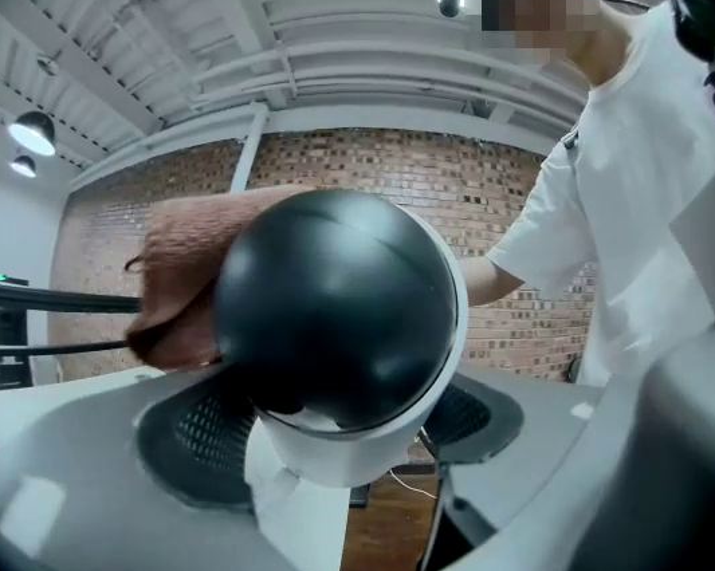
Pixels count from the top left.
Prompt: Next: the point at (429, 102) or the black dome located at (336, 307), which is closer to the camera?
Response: The black dome located at (336, 307) is the nearer one.

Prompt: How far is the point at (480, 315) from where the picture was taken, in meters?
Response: Close to 1.162 m.

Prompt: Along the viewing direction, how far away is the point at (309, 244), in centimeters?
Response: Estimated at 7.5 cm.

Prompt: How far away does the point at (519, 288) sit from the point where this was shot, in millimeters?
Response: About 1159 mm from the camera.

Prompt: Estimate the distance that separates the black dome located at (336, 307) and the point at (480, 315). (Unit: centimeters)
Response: It comes to 134.1 cm.

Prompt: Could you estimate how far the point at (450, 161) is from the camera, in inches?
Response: Approximately 48.2 in.

